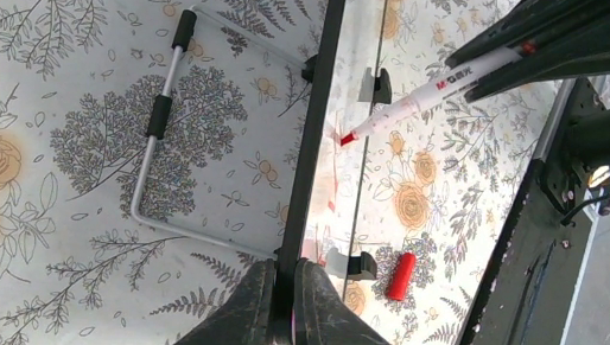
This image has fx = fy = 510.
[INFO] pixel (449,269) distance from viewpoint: 44.8cm
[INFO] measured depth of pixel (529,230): 53.2cm
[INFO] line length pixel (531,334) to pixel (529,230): 10.7cm
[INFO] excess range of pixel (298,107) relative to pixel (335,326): 29.6cm
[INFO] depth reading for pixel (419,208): 44.2cm
